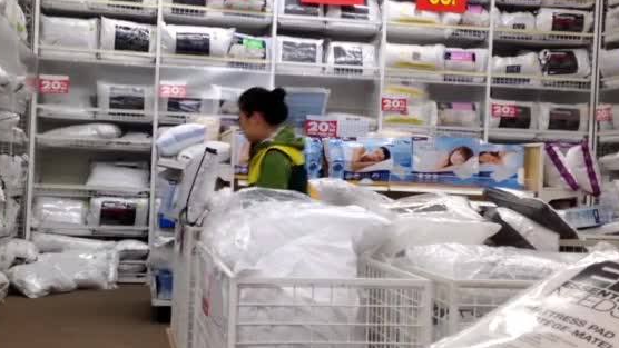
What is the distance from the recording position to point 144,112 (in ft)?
17.4

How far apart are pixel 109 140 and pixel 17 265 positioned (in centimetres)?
106

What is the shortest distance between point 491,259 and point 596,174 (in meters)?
2.39

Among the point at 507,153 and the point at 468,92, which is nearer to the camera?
the point at 507,153

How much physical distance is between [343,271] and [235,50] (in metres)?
4.25

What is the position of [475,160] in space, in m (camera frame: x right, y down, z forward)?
(0.79, -0.06, 3.58)

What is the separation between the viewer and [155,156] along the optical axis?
520cm

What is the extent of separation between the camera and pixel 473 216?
5.33 feet

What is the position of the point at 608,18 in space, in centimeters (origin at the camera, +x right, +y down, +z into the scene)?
(221, -115, 555)

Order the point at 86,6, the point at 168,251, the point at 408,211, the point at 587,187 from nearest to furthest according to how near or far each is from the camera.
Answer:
the point at 408,211
the point at 587,187
the point at 168,251
the point at 86,6

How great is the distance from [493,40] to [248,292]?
5.05m

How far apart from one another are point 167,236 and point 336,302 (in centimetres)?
301

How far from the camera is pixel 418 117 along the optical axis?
5.46m

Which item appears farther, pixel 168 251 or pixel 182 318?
pixel 168 251

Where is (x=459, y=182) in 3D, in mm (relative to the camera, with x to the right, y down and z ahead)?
(714, 42, 3593)

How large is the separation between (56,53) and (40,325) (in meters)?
2.18

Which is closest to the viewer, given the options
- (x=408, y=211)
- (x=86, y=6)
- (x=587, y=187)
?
(x=408, y=211)

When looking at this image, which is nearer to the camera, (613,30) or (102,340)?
(102,340)

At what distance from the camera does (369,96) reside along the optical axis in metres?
5.81

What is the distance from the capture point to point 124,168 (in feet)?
17.9

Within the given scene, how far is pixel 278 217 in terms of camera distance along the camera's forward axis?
1.29 metres

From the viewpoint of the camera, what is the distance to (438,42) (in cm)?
592

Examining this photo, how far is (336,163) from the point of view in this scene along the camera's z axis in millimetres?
3572
